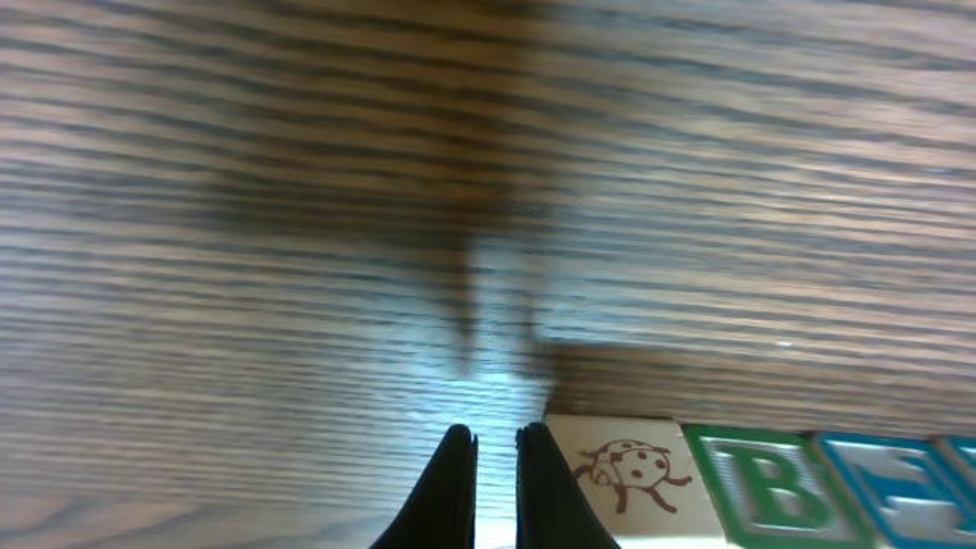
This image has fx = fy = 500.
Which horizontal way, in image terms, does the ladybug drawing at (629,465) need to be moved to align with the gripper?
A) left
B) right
A

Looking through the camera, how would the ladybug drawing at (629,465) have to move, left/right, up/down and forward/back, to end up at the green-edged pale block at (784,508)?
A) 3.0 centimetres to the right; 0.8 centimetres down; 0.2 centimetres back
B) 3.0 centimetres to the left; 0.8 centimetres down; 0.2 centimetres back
A

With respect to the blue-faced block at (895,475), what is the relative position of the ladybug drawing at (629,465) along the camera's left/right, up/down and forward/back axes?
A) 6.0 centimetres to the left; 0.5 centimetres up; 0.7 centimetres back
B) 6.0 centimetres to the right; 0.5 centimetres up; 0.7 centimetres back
A

